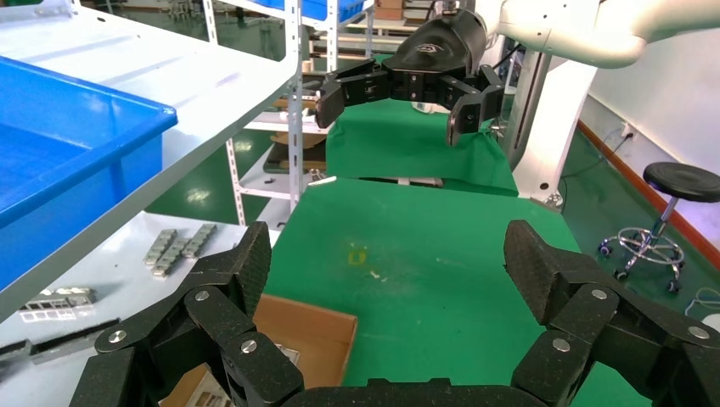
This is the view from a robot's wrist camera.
The camera sees the spot at pixel column 426, row 330 at a depth of 2 feet.
As for the spot at pixel column 650, row 84 and the spot at pixel column 178, row 207, the farther away is the spot at pixel column 650, row 84.
Looking through the camera, the spot at pixel column 371, row 142 is about 4 feet away.
As the crow flies, the spot at pixel column 650, row 84 to the spot at pixel column 317, row 369 is 11 feet.
distance from the spot at pixel column 385, row 156 to the spot at pixel column 178, row 207 is roughly 5 feet
The distance from the spot at pixel column 371, row 142 to the spot at pixel column 426, row 330 is 3 feet.
